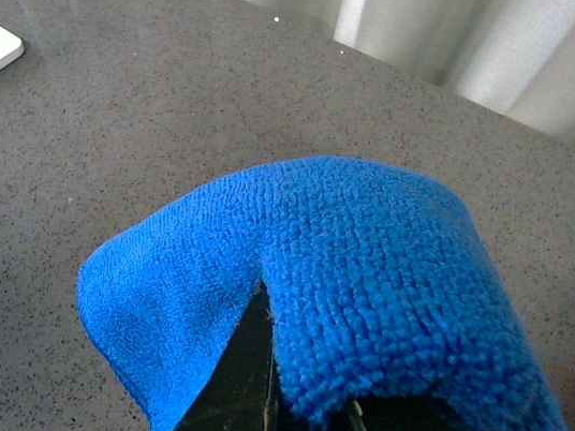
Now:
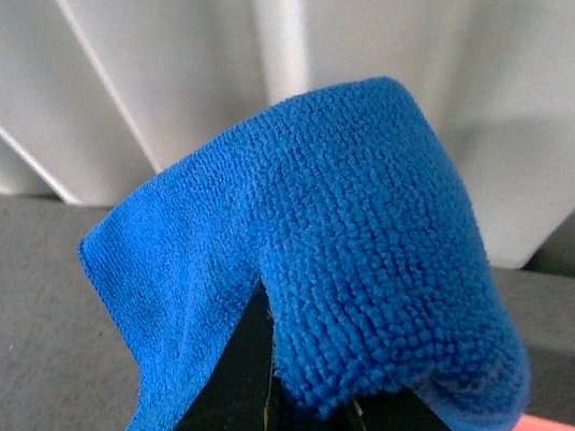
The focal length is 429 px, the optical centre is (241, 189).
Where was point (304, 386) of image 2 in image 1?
on the gripper
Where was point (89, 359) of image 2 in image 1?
[204, 128]
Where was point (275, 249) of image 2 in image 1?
moved
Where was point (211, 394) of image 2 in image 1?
on the gripper
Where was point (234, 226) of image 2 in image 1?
moved
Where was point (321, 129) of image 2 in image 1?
moved
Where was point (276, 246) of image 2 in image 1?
moved
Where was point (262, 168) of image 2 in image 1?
moved
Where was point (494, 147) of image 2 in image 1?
out of view
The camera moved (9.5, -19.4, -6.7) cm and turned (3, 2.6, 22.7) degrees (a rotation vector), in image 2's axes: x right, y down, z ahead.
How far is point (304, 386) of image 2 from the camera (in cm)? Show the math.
In image 1: it moves with the camera, so can't triangulate
Estimated depth ≈ 6.5 cm
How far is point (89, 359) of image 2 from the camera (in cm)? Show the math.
In image 1: (204, 128)
Lens distortion: small
Without the rotation = (204, 128) rotated by (-3, -2.6, -22.7) degrees = (169, 173)
Shift in y = 173 - 359 = -186 px
Pixels from centre = 173 - 189 = -16 px
Depth = (focal length * move down - pixels from centre * move ahead) / shift = (429 * (-19.4) - (-16) * (-6.7)) / (-186) = (-8322.6 - 107.2) / (-186) = -8429.8 / (-186) = 45.3 cm
